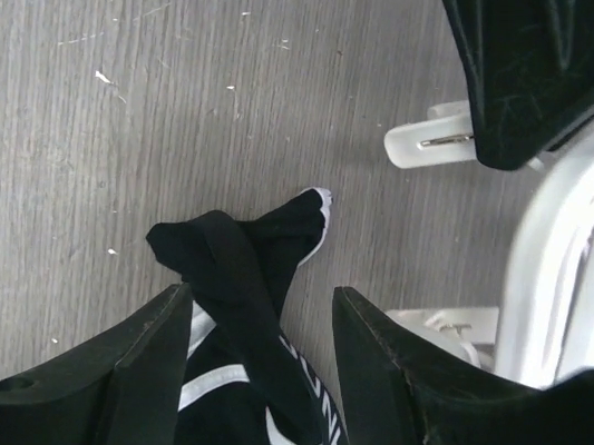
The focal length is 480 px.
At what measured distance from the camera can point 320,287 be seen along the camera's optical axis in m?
0.251

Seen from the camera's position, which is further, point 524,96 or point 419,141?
point 419,141

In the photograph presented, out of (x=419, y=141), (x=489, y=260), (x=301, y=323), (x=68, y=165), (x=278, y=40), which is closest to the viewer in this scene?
(x=419, y=141)

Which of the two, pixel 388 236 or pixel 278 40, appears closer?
pixel 278 40

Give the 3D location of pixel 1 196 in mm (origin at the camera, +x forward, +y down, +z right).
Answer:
(202, -11, -129)

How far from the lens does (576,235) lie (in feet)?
0.431

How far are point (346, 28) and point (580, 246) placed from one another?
0.156 meters

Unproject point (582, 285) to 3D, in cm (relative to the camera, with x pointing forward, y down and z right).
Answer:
(17.8, 2.3, 10.2)

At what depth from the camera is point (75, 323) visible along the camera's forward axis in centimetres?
21.7

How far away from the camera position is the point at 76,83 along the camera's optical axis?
0.677 ft

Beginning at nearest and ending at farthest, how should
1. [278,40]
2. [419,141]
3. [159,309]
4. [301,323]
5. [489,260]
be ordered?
[159,309] → [419,141] → [278,40] → [301,323] → [489,260]

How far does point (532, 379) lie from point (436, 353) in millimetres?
76

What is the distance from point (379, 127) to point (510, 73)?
0.126 m

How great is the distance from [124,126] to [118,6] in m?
0.052

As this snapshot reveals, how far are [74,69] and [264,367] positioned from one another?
0.152m

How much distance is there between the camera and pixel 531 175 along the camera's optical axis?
0.922 feet

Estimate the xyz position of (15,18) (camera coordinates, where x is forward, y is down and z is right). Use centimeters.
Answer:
(19.6, -8.6, -11.8)

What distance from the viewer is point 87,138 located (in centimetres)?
21.0

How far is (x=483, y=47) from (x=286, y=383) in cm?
13.9

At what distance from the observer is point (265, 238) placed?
0.739 ft

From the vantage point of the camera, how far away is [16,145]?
20.2 cm

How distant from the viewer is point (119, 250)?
21.9 cm

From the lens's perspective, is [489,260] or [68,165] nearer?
[68,165]
